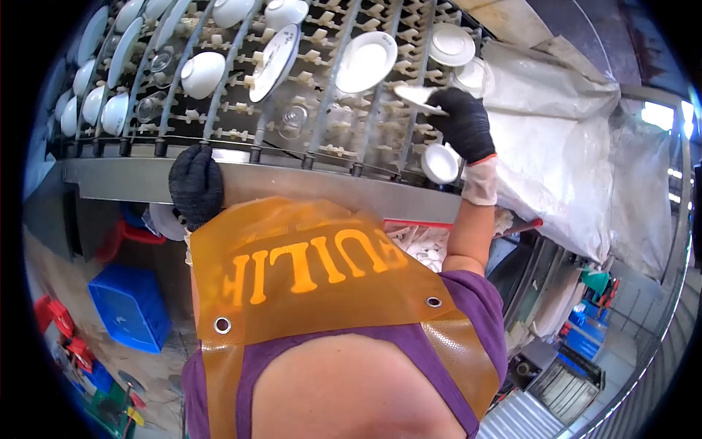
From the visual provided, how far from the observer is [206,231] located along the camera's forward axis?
234 millimetres

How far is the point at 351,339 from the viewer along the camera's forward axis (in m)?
0.142

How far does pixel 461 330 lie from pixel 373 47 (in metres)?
0.474

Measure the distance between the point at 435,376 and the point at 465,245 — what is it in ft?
0.891

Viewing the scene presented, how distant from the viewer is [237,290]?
17.8 cm

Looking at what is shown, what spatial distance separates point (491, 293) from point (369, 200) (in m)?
0.295

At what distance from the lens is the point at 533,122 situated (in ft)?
1.752

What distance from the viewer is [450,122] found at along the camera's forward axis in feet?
0.962

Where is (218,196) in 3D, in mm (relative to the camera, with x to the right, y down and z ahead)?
(-234, -33, 298)

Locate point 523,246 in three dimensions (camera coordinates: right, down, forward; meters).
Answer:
(1.128, 0.212, 1.331)

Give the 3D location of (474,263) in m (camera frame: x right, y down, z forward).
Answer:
(0.186, 0.079, 0.354)

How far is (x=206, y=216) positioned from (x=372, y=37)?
0.447 meters

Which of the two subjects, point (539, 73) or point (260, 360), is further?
point (539, 73)

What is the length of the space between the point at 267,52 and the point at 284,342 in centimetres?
46.3

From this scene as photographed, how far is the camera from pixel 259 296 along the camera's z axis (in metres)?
0.171

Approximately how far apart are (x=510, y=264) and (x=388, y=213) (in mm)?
1525

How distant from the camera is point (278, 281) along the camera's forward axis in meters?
0.185

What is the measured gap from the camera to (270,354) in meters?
0.127

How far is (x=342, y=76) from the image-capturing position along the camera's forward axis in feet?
1.284
